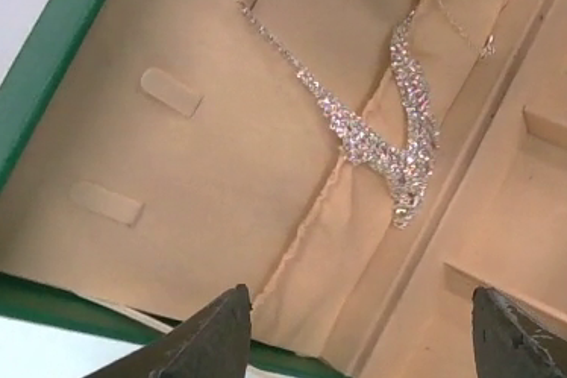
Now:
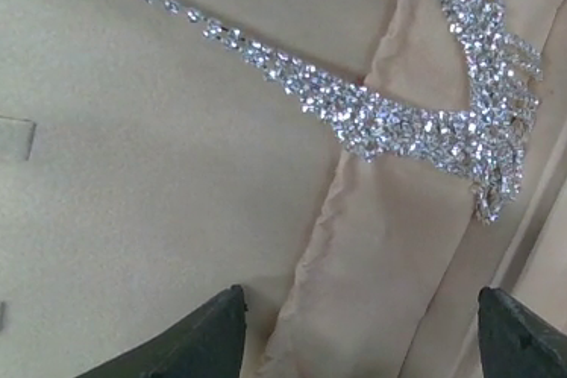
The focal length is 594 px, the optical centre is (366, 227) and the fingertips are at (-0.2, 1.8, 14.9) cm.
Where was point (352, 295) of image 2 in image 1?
[324, 254]
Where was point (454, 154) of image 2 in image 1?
[396, 172]
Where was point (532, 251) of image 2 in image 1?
[425, 250]
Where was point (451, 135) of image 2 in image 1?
[397, 161]
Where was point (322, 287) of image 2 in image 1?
[309, 244]
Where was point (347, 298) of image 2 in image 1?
[321, 255]
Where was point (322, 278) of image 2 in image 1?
[310, 238]
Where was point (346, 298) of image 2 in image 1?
[320, 255]
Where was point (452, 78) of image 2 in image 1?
[399, 131]
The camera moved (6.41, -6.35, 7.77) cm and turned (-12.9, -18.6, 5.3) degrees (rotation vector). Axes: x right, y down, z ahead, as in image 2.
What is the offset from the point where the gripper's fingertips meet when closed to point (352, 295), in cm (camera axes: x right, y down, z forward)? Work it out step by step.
In image 1: (324, 254)
Lens distortion: small
Corrected for the turn = (324, 254) rotated by (12.9, 18.6, -5.3) degrees = (518, 111)
Disparity in y = 111 − 295 = -184 px
Pixels from centre = 111 − 227 = -116 px
Depth = (focal length × move down − pixels from centre × move ahead) ÷ disparity = (594 × (-6.35) − (-116) × 7.77) ÷ (-184) = (-3771.9 − (-901.32)) ÷ (-184) = -2870.58 ÷ (-184) = 15.6 cm
Right of the camera = (x − centre x) × depth ÷ focal length = (352 − 366) × 15.6 ÷ 594 = -0.4 cm
Down from the camera = (y − centre y) × depth ÷ focal length = (295 − 227) × 15.6 ÷ 594 = 1.8 cm
From the fingertips = (right, down, depth) − fingertips = (-0.4, 1.8, 15.6) − (-0.2, 1.8, 14.9) = (-0.2, 0.0, 0.7) cm
Between the fingers? yes
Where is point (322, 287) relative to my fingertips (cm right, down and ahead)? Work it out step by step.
In image 1: (309, 244)
Lens distortion: small
Corrected for the turn = (309, 244) rotated by (12.9, 18.6, -5.3) degrees = (501, 103)
Disparity in y = 103 − 287 = -184 px
Pixels from centre = 103 − 227 = -124 px
Depth = (focal length × move down − pixels from centre × move ahead) ÷ disparity = (594 × (-6.35) − (-124) × 7.77) ÷ (-184) = (-3771.9 − (-963.48)) ÷ (-184) = -2808.42 ÷ (-184) = 15.3 cm
Right of the camera = (x − centre x) × depth ÷ focal length = (322 − 366) × 15.3 ÷ 594 = -1.1 cm
Down from the camera = (y − centre y) × depth ÷ focal length = (287 − 227) × 15.3 ÷ 594 = 1.5 cm
From the fingertips = (right, down, depth) − fingertips = (-1.1, 1.5, 15.3) − (-0.2, 1.8, 14.9) = (-0.9, -0.3, 0.4) cm
Between the fingers? yes
